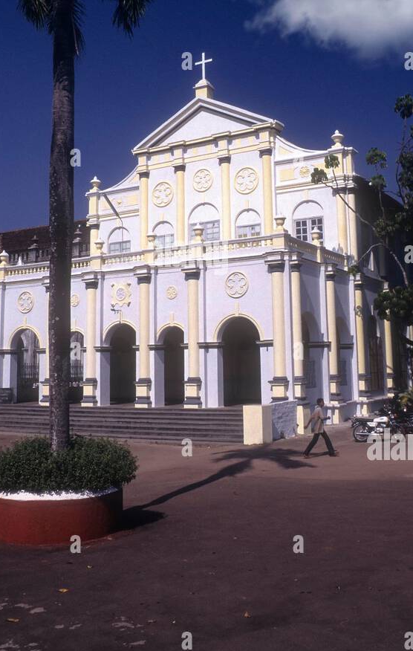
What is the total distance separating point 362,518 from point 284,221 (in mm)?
14620

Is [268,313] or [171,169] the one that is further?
[171,169]

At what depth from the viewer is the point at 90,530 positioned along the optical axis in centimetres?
828

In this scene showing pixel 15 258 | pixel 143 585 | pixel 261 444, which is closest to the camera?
pixel 143 585

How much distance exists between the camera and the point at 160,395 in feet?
79.4

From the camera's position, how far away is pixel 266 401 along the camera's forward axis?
2198 centimetres

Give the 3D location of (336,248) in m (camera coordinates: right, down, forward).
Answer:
(5.22, -3.12, 26.62)

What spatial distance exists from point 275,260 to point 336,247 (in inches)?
229

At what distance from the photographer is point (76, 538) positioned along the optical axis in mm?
7830

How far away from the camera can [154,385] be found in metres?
24.0

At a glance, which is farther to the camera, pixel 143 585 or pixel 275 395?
pixel 275 395

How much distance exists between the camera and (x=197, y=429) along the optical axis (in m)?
20.5

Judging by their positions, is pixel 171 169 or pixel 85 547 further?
pixel 171 169

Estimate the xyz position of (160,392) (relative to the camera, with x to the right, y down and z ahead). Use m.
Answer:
(-1.67, 2.44, 24.23)

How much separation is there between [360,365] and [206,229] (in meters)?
8.49

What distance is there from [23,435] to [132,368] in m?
7.77

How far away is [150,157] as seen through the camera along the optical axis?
97.1 feet

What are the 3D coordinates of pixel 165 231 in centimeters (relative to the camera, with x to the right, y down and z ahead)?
(-183, -418, 2907)

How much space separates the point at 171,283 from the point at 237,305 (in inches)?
113

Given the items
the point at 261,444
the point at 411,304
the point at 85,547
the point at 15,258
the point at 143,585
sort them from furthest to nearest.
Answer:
the point at 15,258 → the point at 411,304 → the point at 261,444 → the point at 85,547 → the point at 143,585

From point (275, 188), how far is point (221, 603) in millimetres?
23109

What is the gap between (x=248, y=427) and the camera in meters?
19.3

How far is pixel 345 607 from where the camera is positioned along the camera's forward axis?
19.4 feet
